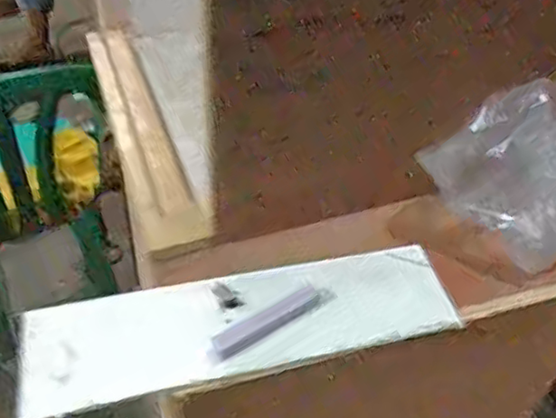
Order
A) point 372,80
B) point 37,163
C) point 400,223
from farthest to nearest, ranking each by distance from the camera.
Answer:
1. point 37,163
2. point 400,223
3. point 372,80

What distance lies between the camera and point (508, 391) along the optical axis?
0.643 m

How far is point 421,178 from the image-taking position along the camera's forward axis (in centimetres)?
75.1

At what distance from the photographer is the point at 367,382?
25.04 inches

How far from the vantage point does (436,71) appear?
2.240ft

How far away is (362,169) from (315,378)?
0.835ft

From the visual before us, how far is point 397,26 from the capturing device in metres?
0.642

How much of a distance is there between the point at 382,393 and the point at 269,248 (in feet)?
0.751

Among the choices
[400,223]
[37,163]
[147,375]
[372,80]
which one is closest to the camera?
[147,375]

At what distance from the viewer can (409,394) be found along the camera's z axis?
25.12 inches

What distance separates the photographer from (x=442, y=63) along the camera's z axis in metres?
0.676

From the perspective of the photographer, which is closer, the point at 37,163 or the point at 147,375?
the point at 147,375

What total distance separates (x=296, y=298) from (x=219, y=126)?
0.672ft

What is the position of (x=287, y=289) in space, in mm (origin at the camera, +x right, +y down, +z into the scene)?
(10, 86, 675)

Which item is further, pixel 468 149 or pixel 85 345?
pixel 468 149

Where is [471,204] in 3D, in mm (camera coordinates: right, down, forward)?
(234, -6, 740)

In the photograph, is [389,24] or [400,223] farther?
[400,223]

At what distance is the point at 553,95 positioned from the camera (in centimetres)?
71.4

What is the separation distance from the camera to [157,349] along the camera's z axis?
2.089 ft

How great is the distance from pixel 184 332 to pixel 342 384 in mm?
166

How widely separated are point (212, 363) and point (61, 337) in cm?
15.1

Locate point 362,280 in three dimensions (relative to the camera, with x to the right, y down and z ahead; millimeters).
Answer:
(94, 78, 689)

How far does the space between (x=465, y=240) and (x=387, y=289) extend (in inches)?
5.17
